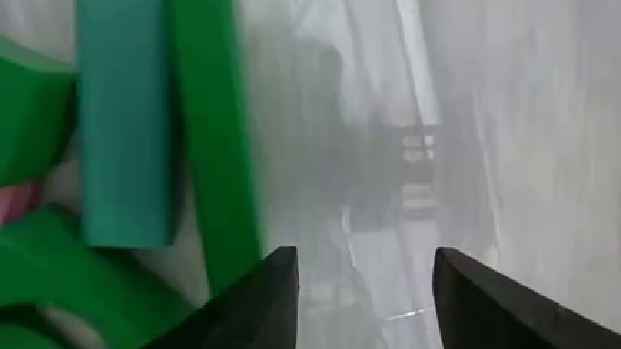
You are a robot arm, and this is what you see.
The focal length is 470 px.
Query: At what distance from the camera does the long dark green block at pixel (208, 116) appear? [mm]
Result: around 113mm
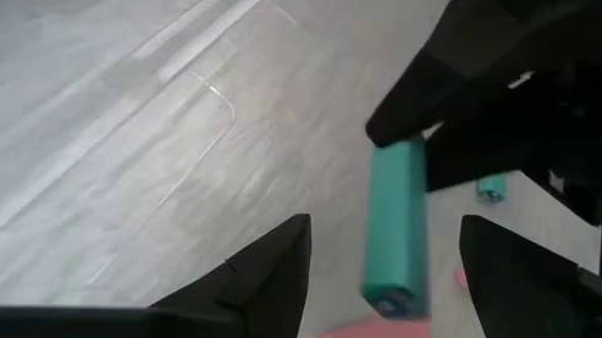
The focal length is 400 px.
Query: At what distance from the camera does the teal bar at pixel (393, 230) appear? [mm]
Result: around 120mm
